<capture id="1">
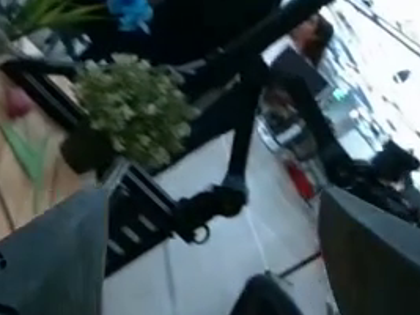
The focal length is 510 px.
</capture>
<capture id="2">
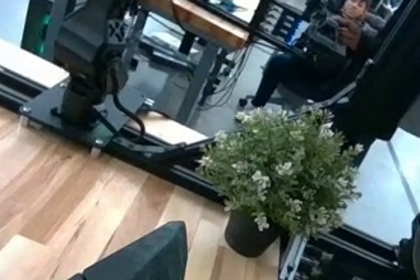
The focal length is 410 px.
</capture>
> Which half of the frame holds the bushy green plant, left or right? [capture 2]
right
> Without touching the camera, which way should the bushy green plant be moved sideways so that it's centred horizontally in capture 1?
right
